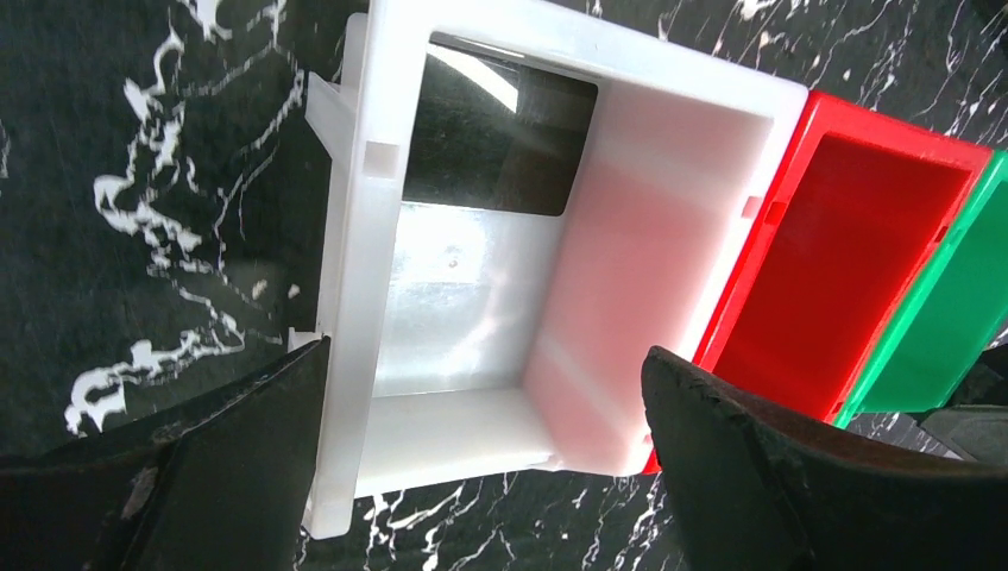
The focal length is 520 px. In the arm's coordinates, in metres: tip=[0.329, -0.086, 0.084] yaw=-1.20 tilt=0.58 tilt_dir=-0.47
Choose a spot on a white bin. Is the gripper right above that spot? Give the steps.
White bin: pixel (495, 312)
Spot straight below the gripper: (415, 262)
Gap right in the image ≈ 0.034 m
Gap up in the image ≈ -0.030 m
Image right, in the arm's axes = (cos(yaw), sin(yaw)) = (cos(-1.20), sin(-1.20)) = (0.362, -0.932)
Image up, in the arm's axes = (-sin(yaw), cos(yaw)) = (0.932, 0.362)
Move = gap right × image right + gap up × image up = 0.034 × (0.362, -0.932) + (-0.030) × (0.932, 0.362) = (-0.016, -0.043) m
Goal = tip + move = (0.329, -0.086) + (-0.016, -0.043) = (0.313, -0.129) m
Length of the move = √((-0.016)² + (-0.043)²) = 0.046 m
Lined up (within 0.02 m)? 0.046 ≥ 0.02, so no
